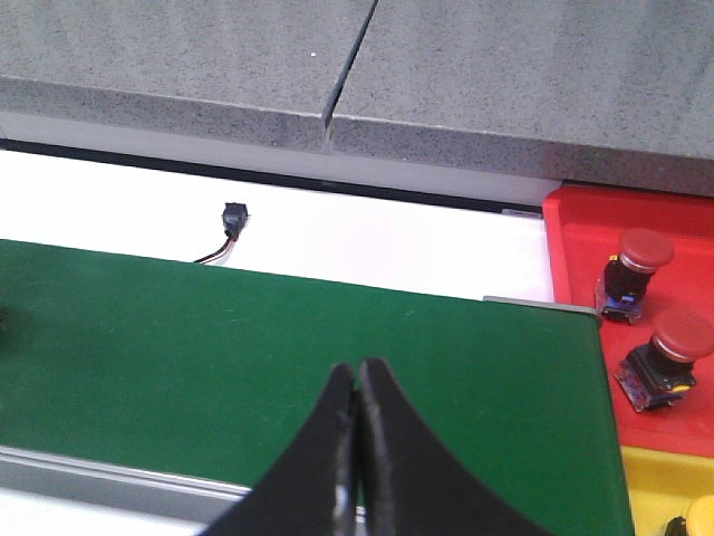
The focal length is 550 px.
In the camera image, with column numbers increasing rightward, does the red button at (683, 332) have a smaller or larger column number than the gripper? Larger.
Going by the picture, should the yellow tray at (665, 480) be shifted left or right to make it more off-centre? Right.
